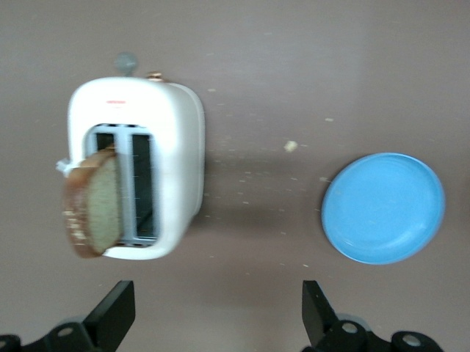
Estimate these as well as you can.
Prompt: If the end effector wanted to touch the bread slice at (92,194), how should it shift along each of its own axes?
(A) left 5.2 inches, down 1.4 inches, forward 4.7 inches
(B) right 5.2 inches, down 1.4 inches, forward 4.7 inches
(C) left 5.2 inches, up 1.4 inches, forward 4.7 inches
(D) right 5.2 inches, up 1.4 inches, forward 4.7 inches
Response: (C) left 5.2 inches, up 1.4 inches, forward 4.7 inches

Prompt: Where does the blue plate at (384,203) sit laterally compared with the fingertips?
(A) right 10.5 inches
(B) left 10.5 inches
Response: (A) right 10.5 inches

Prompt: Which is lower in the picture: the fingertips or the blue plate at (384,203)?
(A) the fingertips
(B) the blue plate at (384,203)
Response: (A) the fingertips

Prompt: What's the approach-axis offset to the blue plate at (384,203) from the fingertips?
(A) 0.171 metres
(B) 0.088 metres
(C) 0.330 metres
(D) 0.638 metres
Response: (C) 0.330 metres

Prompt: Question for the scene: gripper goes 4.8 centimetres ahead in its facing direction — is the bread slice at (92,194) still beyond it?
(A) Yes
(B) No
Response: (A) Yes

